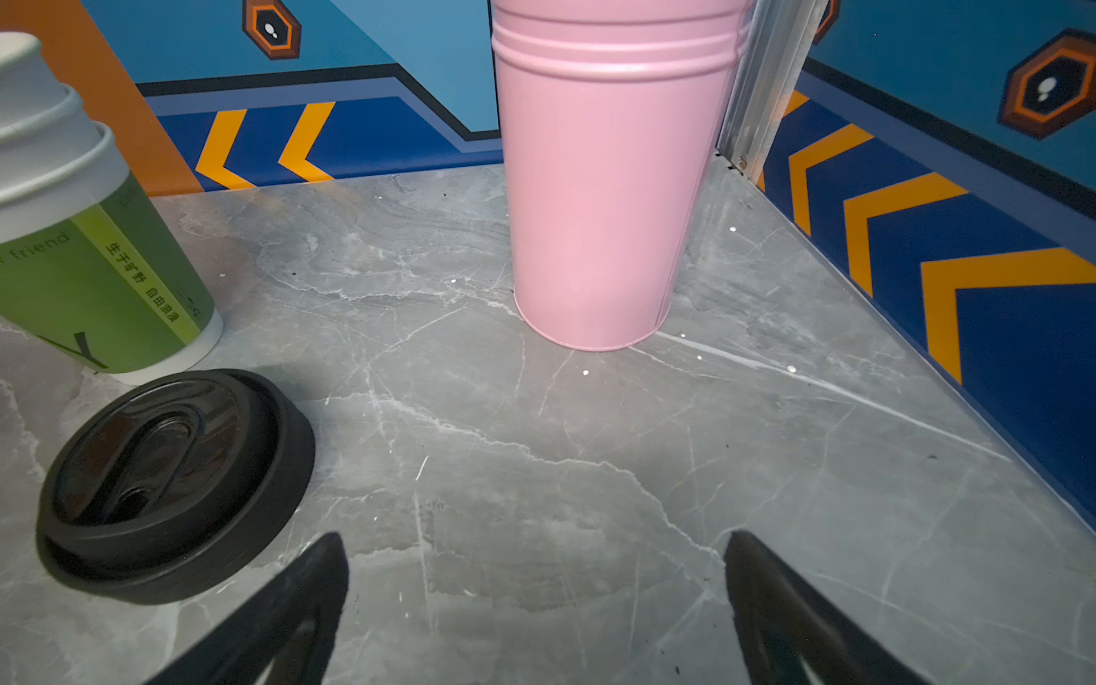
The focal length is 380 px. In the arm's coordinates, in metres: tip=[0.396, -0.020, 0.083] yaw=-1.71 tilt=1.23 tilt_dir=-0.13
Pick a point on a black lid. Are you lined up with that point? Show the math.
Black lid: pixel (177, 481)
Spot straight below the gripper: (544, 616)
Gap right in the image ≈ -0.140 m
Gap up in the image ≈ 0.034 m
Image right, in the arm's axes = (cos(yaw), sin(yaw)) = (cos(-1.71), sin(-1.71)) = (-0.139, -0.990)
Image up, in the arm's axes = (-sin(yaw), cos(yaw)) = (0.990, -0.139)
Move = gap right × image right + gap up × image up = -0.140 × (-0.139, -0.990) + 0.034 × (0.990, -0.139) = (0.053, 0.134) m
New position = tip + move = (0.396, -0.020) + (0.053, 0.134) = (0.449, 0.114) m
Length of the move = √(0.053² + 0.134²) = 0.144 m
Lined up (within 0.02 m)? 0.144 ≥ 0.02, so no
